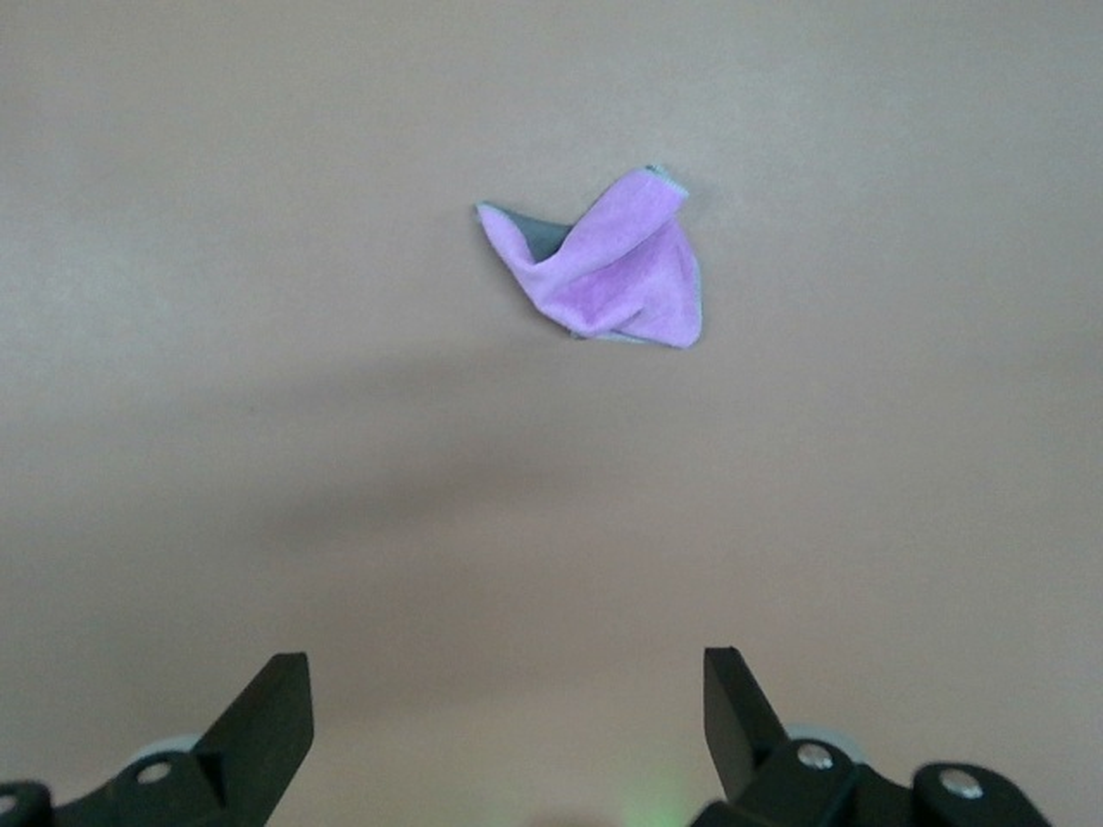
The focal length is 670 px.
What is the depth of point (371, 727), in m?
0.658
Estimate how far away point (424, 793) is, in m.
0.676
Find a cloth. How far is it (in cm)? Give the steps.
Pixel: (610, 276)
Edges: (523, 287), (692, 251)
Apparent span = √((692 - 523)² + (287 - 251)²) = 173 px
Actual span ≈ 14.2 cm
Depth = focal length × actual span / apparent span = 670 × 14.2 / 173 = 55.0 cm
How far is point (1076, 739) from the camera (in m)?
0.660
